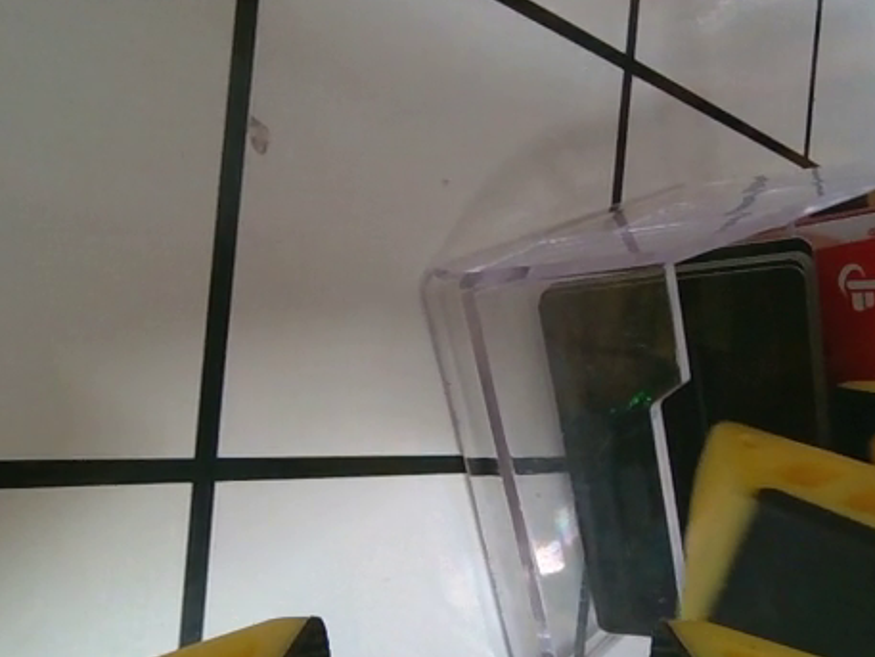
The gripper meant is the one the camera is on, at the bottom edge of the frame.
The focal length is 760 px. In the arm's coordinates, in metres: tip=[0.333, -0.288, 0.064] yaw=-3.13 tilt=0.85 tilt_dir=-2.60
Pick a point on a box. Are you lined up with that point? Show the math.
Box: pixel (586, 282)
Spot straight below the gripper: (271, 556)
Offset right in the picture ≈ 0.067 m
Offset up in the picture ≈ 0.049 m
Picture right, in the arm's axes = (cos(yaw), sin(yaw)) = (cos(-3.13), sin(-3.13)) = (-1.000, -0.012)
Picture up, in the arm's axes = (-sin(yaw), cos(yaw)) = (0.012, -1.000)
Move = offset right · picture right + offset up · picture up = 0.067 · (-1.000, -0.012) + 0.049 · (0.012, -1.000) = (-0.066, -0.050) m
Target = tip + move = (0.333, -0.288) + (-0.066, -0.050) = (0.267, -0.338) m
Length of the move = √((-0.066)² + (-0.050)²) = 0.083 m
Lined up (within 0.02 m)? 0.083 ≥ 0.02, so no
